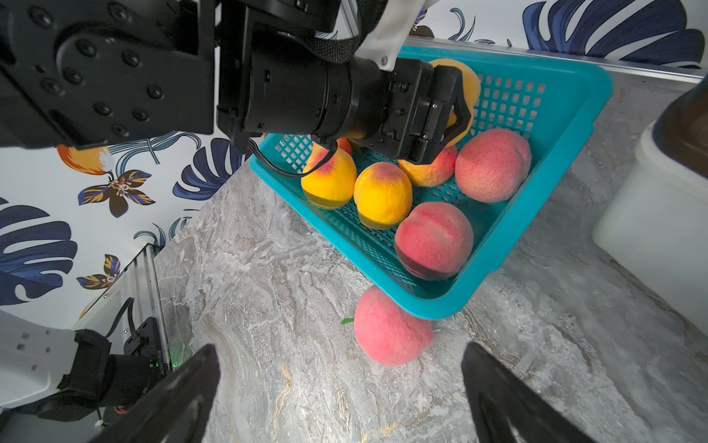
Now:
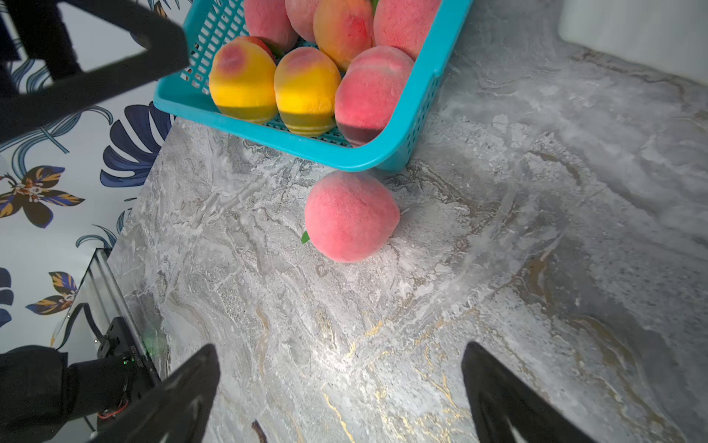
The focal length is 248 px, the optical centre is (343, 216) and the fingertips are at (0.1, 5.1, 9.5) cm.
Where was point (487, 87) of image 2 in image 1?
[526, 252]
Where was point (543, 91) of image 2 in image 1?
[572, 277]
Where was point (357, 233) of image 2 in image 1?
[398, 350]
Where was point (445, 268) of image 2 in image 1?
[462, 398]
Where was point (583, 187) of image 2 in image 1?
[593, 376]
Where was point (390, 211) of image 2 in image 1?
[427, 336]
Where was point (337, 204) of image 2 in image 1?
[388, 321]
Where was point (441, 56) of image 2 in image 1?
[501, 256]
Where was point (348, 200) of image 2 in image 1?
[397, 321]
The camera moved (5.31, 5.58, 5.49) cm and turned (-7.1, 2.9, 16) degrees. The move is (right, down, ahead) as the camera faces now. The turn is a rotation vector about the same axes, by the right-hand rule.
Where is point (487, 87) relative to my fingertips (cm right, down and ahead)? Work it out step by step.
Same point in image 1: (526, 252)
Lens distortion: small, but non-square pixels can throw off triangulation
Depth by eye ~ 22.0 cm
Right of the camera ~ 12.9 cm
Down from the camera ~ -10.7 cm
From the fingertips = (right, down, depth) - fingertips = (12.9, -10.7, 22.0) - (0.1, 5.1, 9.5) = (12.8, -15.8, 12.5) cm
Between the fingers? no
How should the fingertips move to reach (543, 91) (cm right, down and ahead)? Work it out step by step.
Same point in image 1: (572, 277)
Lens distortion: small, but non-square pixels can throw off triangulation
Depth by eye ~ 19.8 cm
Right of the camera ~ 16.1 cm
Down from the camera ~ -9.3 cm
From the fingertips = (right, down, depth) - fingertips = (16.1, -9.3, 19.8) - (0.1, 5.1, 9.5) = (16.0, -14.4, 10.3) cm
Between the fingers? no
